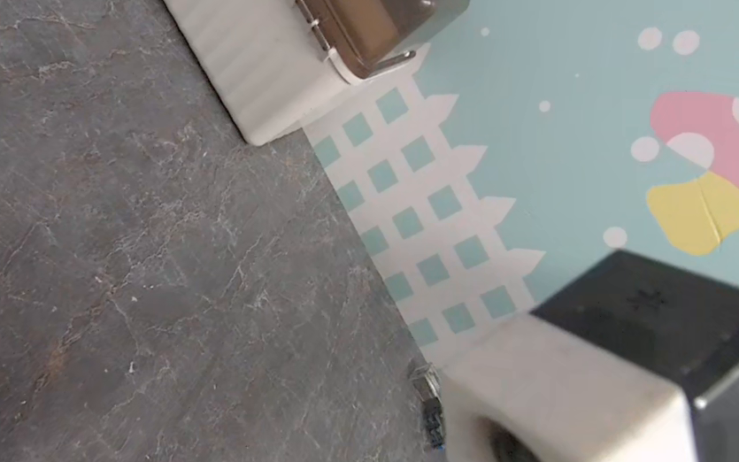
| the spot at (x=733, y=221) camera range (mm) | 622 |
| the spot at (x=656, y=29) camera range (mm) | 607 |
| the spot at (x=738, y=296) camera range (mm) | 111 |
